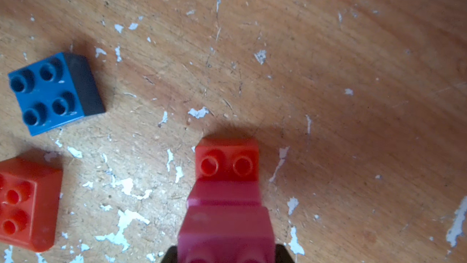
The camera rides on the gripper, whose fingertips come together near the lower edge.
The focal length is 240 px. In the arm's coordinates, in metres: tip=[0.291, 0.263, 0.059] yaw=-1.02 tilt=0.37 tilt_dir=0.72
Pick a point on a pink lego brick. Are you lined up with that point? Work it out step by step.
Pink lego brick: at (225, 246)
Spot straight below the gripper: (228, 259)
Offset right in the image ≈ 0.001 m
Offset up in the image ≈ 0.018 m
Image right, in the arm's axes = (cos(yaw), sin(yaw)) = (cos(-1.02), sin(-1.02)) = (0.523, -0.852)
Image up, in the arm's axes = (-sin(yaw), cos(yaw)) = (0.852, 0.523)
Move = offset right × image right + offset up × image up = 0.001 × (0.523, -0.852) + 0.018 × (0.852, 0.523) = (0.016, 0.009) m
Goal = tip + move = (0.291, 0.263) + (0.016, 0.009) = (0.307, 0.272) m
Length of the move = √(0.016² + 0.009²) = 0.018 m
Lined up (within 0.02 m)? 0.018 < 0.02, so yes
